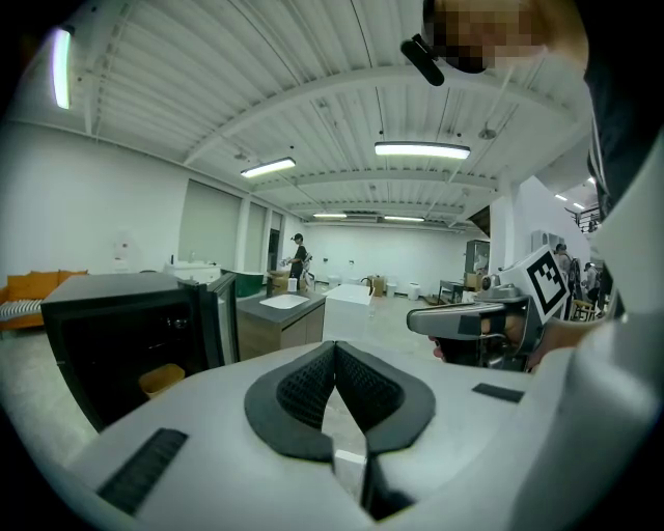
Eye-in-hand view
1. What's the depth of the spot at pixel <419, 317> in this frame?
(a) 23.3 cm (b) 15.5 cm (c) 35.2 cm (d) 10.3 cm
b
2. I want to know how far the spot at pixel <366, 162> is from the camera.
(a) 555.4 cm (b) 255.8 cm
b
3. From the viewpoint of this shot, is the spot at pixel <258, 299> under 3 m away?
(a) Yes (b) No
a
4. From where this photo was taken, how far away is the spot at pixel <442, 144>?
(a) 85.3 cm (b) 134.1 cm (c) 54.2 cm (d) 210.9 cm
b
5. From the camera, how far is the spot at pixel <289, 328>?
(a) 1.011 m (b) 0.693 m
a
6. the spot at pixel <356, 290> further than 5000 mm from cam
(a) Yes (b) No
b
